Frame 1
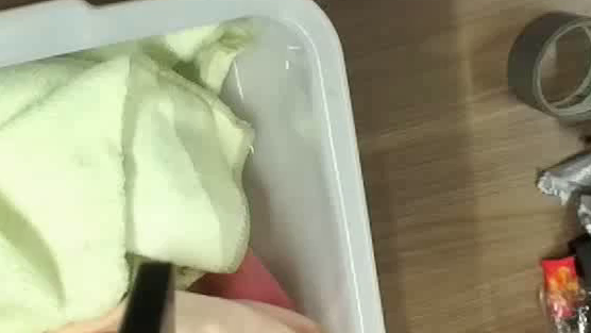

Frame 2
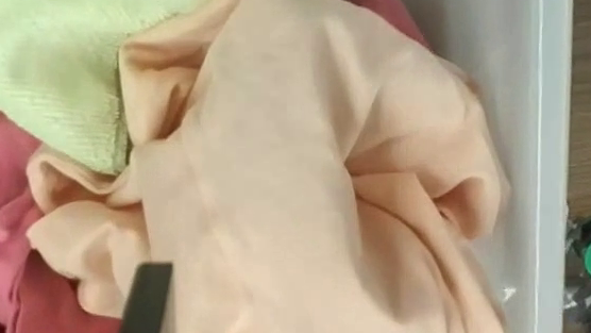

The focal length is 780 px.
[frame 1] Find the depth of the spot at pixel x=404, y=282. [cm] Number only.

75.8

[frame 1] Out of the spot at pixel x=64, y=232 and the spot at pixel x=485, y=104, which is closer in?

spot at pixel x=64, y=232

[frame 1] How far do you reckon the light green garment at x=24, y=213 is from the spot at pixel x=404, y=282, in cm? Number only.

49.0

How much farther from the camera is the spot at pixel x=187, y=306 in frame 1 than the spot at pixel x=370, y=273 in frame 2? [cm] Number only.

8.6

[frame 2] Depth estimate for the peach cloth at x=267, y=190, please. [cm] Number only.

25.4

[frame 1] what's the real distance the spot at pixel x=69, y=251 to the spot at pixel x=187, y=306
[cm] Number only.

5.8

